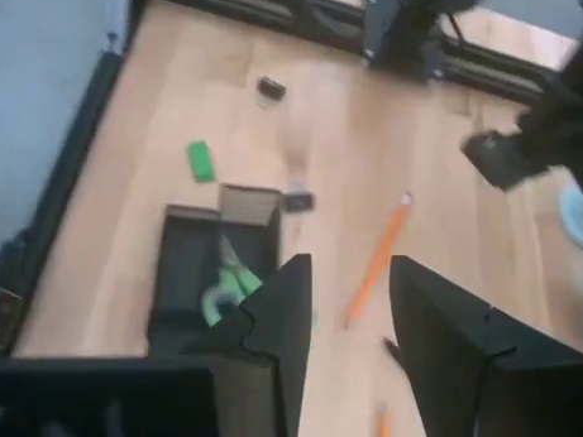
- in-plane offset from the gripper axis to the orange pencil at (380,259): Right: 61 mm, down: 168 mm.
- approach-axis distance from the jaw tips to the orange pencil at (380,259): 332 mm.
